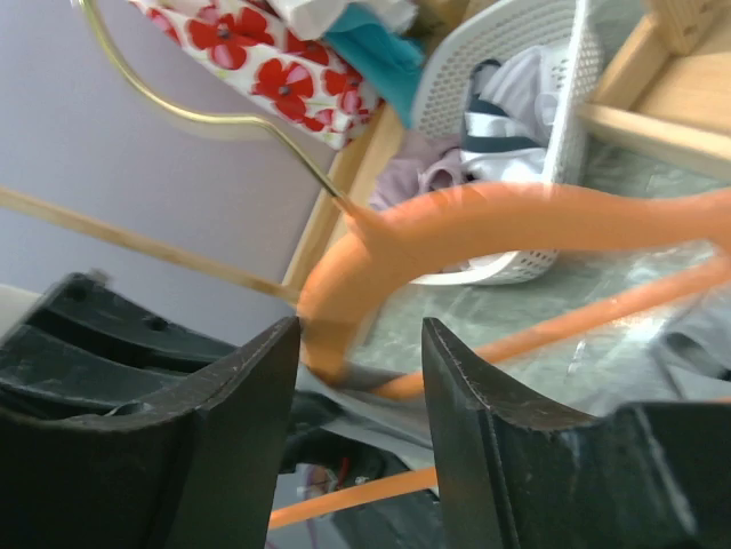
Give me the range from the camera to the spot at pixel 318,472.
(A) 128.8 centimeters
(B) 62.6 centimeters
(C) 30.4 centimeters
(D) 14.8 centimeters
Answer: B
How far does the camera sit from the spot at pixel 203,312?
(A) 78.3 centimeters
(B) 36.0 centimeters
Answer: A
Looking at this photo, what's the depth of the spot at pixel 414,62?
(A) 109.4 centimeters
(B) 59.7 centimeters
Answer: B
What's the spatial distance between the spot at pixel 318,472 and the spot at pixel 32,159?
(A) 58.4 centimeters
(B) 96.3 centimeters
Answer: A
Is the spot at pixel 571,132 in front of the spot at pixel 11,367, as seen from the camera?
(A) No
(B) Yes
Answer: A
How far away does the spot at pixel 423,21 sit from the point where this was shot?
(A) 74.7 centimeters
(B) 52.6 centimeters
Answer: A
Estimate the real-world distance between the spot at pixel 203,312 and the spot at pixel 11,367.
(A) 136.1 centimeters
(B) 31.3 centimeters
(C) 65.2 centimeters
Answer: C
